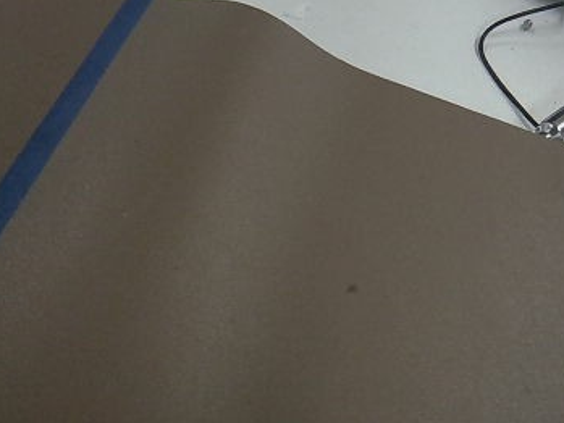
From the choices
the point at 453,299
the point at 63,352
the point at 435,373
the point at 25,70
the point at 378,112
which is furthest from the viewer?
the point at 378,112

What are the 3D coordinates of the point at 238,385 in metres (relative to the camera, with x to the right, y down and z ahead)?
(-0.013, 0.054, 0.237)

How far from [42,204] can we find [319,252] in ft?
0.315

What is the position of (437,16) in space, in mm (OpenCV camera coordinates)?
(118, -148, 565)

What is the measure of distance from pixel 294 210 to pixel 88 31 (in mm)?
117

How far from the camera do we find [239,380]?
9.36 inches

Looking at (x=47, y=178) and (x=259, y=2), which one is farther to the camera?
(x=259, y=2)

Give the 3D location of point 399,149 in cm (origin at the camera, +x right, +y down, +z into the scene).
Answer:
(5.0, -2.6, 31.6)

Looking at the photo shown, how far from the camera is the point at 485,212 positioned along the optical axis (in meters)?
0.305

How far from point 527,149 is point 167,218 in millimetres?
168

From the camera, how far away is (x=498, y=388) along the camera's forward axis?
0.837 feet

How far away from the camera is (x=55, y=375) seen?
0.746 feet

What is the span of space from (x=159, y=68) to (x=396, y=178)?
0.107m

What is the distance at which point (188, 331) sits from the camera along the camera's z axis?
0.244m

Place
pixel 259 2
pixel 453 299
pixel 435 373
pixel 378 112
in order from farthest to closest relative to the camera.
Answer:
pixel 259 2 → pixel 378 112 → pixel 453 299 → pixel 435 373

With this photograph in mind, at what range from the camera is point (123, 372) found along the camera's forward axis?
0.232 m

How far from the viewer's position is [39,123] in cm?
28.4

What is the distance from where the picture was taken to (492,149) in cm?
32.9

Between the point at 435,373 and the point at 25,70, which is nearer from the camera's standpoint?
the point at 435,373

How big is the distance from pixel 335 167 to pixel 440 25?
303mm

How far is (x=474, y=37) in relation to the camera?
56.0cm

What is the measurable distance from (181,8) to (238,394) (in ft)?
0.595

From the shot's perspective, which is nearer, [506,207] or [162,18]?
[506,207]
